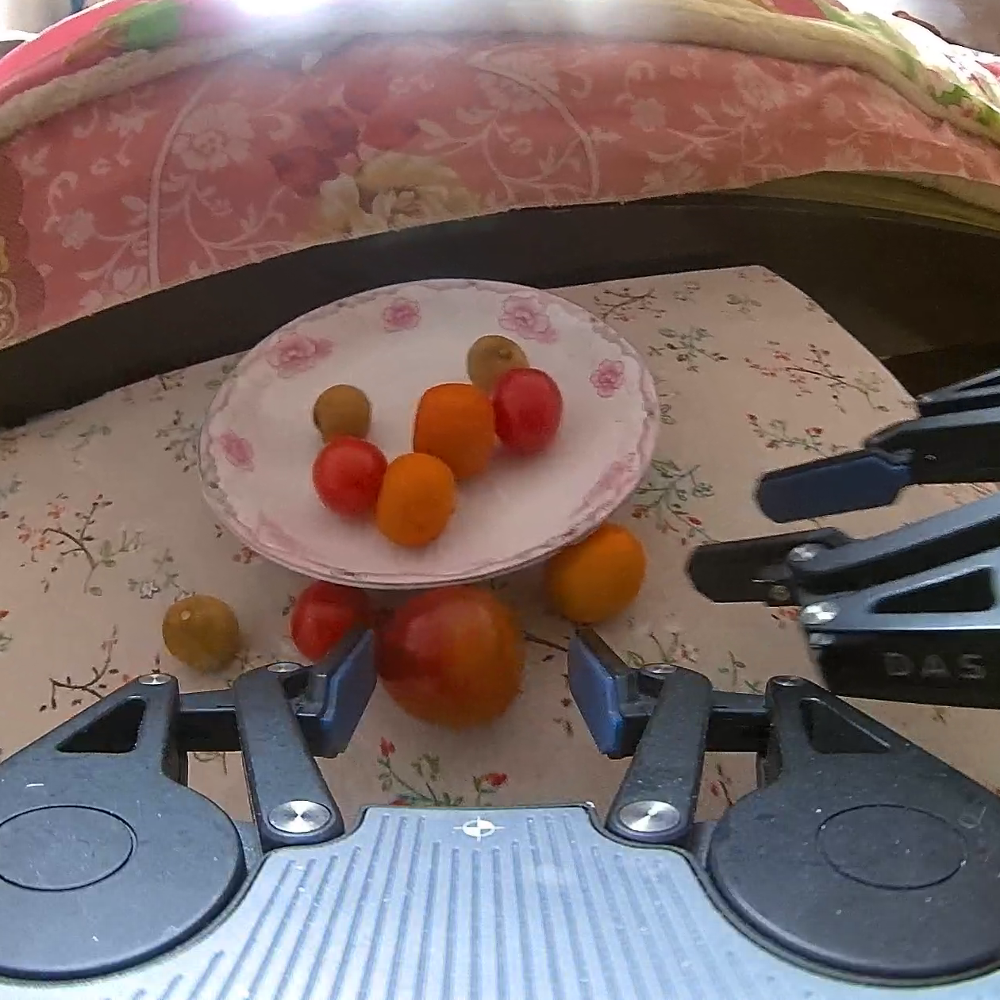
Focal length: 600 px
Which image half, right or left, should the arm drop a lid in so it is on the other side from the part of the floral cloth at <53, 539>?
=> Right
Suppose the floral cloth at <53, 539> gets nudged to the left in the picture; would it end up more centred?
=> No
